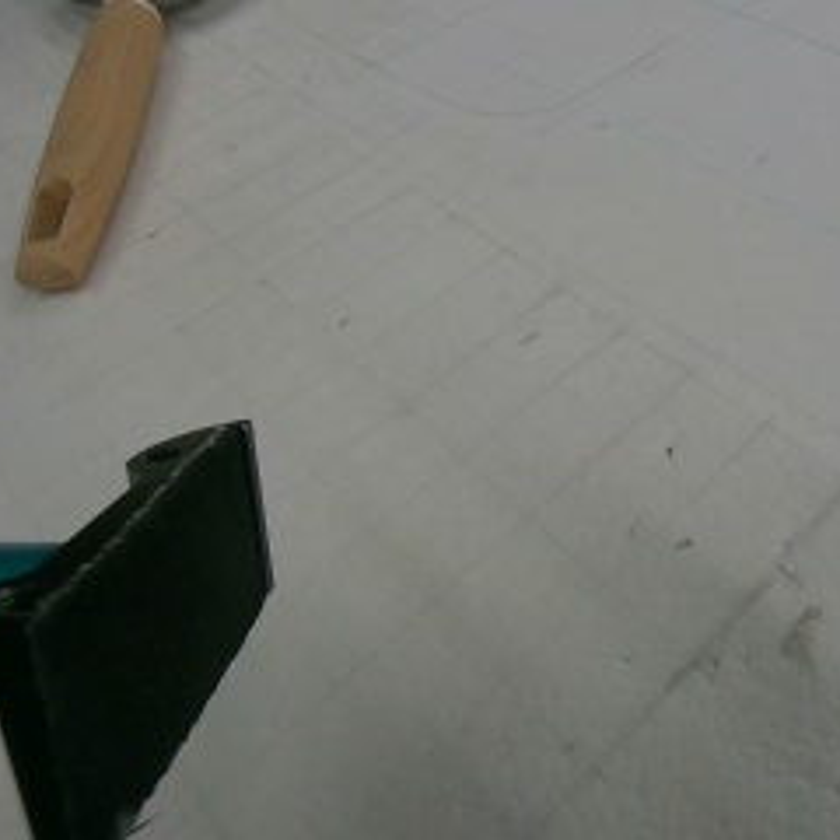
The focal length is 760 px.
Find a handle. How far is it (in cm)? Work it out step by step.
Pixel: (103, 110)
Edges: (50, 131), (126, 157)
Apparent size = sqrt((126 - 50)^2 + (157 - 131)^2) = 80 px
True size ≈ 2.2 cm
Depth = focal length * true size / apparent size = 760 * 2.2 / 80 = 20.9 cm
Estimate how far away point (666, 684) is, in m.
0.12
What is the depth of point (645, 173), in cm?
20.5
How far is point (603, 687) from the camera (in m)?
0.12
